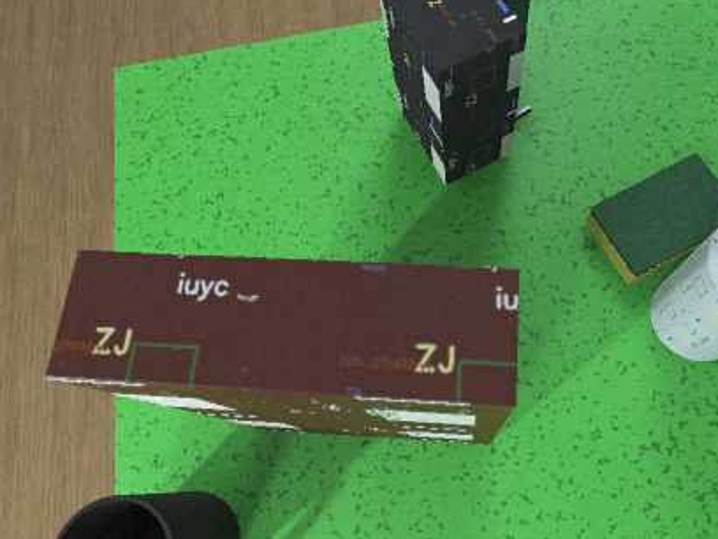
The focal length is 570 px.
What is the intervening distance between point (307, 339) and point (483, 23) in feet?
0.920

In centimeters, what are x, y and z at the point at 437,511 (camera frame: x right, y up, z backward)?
(6.2, -19.0, -43.1)

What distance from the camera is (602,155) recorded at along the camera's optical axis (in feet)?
1.671

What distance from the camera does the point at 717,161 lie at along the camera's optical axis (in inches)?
19.18

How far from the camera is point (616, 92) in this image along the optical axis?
0.529 metres

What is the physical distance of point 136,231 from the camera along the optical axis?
568mm

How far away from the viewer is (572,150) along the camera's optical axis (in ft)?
1.695

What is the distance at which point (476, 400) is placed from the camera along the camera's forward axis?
201mm

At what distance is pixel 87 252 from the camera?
252 millimetres

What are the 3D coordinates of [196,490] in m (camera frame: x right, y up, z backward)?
(-0.130, -0.180, -0.473)

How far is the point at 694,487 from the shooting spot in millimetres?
400

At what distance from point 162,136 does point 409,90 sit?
0.851 feet
